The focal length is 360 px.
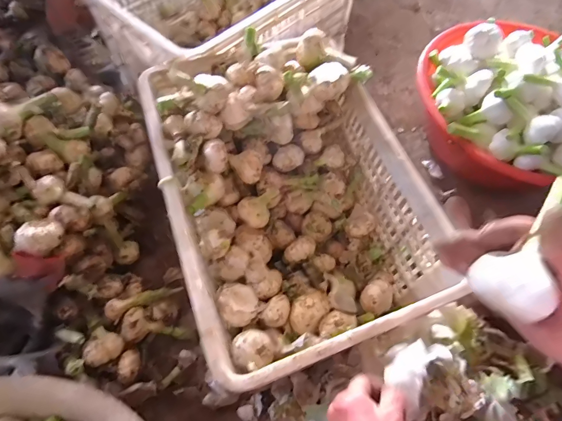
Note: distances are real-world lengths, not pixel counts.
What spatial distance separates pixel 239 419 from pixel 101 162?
1.836 ft

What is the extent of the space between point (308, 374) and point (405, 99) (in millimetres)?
743

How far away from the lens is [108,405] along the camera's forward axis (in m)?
0.469

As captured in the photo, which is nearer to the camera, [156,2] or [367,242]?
[367,242]

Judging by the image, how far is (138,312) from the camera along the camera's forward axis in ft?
2.065

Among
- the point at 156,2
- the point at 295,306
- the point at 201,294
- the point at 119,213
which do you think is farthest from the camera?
the point at 156,2

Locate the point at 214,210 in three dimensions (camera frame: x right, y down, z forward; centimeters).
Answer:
(-10.6, 0.1, 58.4)

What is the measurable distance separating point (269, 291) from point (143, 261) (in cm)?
31.4

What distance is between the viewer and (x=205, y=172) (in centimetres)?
56.4

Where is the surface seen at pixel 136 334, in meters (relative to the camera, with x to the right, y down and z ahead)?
(-0.242, 0.210, 0.624)

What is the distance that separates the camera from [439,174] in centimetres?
85.0

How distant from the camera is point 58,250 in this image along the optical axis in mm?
600

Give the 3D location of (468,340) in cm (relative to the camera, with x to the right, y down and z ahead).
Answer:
(30.3, 20.9, 57.1)

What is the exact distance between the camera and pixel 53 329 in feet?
1.923

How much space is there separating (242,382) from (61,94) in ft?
2.167

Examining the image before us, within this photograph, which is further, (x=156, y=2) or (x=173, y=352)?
(x=156, y=2)

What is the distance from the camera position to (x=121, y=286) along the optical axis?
66.8 centimetres

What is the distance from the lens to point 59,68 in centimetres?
86.0

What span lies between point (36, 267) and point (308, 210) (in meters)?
0.459

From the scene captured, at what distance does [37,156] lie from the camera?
0.655 m

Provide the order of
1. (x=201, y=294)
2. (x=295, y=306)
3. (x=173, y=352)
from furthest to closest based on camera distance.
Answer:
(x=173, y=352)
(x=295, y=306)
(x=201, y=294)

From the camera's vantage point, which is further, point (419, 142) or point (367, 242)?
point (419, 142)

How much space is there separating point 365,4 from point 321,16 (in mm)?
453
